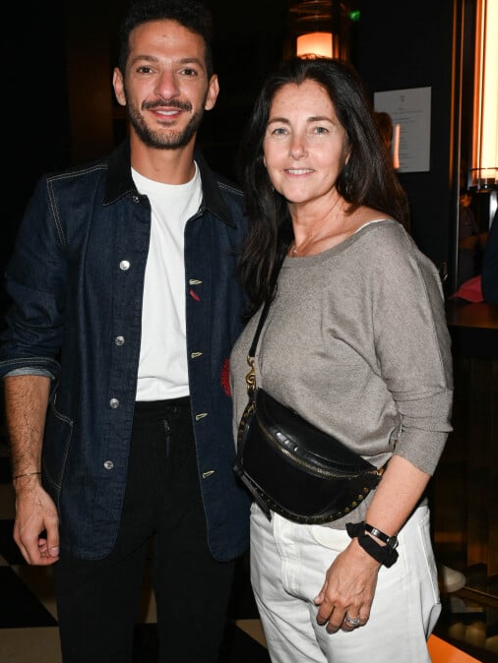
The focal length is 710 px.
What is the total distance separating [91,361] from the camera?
4.69 feet

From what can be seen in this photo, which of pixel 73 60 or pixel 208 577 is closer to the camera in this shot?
pixel 208 577

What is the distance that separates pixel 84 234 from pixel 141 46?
41cm

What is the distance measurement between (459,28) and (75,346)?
2578mm

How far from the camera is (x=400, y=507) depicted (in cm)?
117

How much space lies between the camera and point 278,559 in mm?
1314

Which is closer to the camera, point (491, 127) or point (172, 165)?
point (172, 165)

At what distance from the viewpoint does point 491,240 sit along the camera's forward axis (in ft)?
6.16

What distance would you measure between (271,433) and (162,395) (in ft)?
1.02

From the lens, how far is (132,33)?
1491 millimetres

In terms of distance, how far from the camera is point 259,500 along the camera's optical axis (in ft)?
4.36

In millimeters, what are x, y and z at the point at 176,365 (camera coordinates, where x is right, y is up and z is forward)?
(-149, -70, 1467)

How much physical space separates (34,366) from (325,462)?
64 cm

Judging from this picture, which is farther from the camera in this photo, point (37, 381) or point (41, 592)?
point (41, 592)

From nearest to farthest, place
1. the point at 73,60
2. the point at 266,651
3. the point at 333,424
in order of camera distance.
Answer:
the point at 333,424 → the point at 266,651 → the point at 73,60

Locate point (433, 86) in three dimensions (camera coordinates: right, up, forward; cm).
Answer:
(84, 111, 324)

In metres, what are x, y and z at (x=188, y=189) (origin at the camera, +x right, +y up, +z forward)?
(-0.13, 0.31, 1.53)

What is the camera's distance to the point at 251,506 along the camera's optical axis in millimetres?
1431

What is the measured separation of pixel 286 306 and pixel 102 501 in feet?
1.76

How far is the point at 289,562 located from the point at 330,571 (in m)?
0.10

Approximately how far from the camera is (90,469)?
1415 mm

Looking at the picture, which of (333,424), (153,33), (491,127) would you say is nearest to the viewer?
(333,424)

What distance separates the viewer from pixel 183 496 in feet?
4.87
